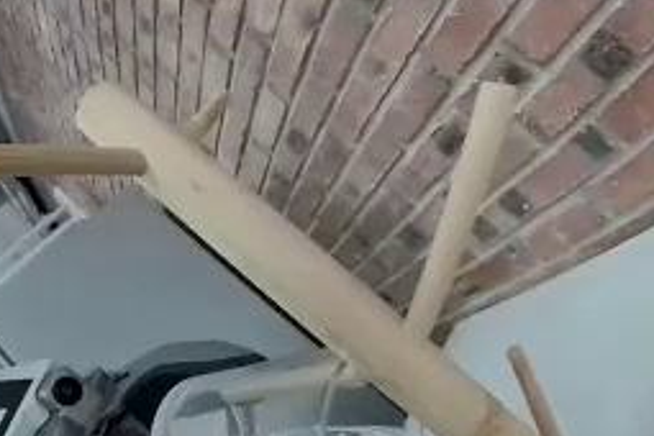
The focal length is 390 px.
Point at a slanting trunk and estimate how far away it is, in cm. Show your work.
Position in the image: (316, 278)
Edges: (303, 325), (348, 272)
Size in the image = sqrt((348 - 303)**2 + (325 - 272)**2) = 70 px
Actual size ~ 1.9 cm
Depth = focal length * actual size / size in the image = 390 * 1.9 / 70 = 10.6 cm
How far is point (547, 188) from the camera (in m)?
0.396
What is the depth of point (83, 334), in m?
0.764
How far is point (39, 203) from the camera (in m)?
2.168
